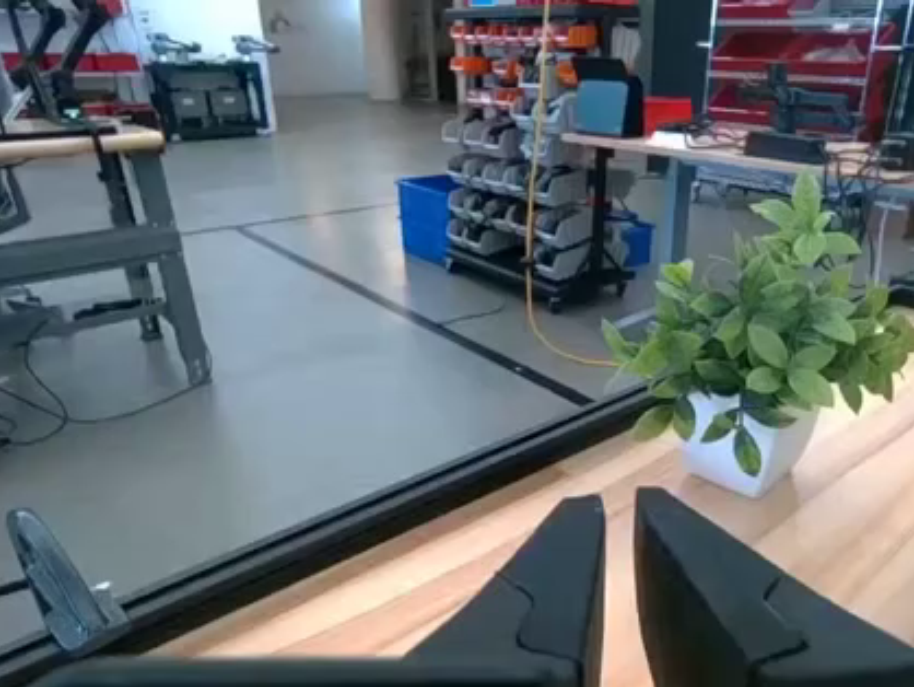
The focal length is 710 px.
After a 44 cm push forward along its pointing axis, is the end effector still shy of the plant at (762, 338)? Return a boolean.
false
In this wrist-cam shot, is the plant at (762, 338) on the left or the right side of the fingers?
right
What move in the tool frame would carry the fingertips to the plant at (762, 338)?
8.9 cm right, 3.4 cm down, 23.8 cm forward
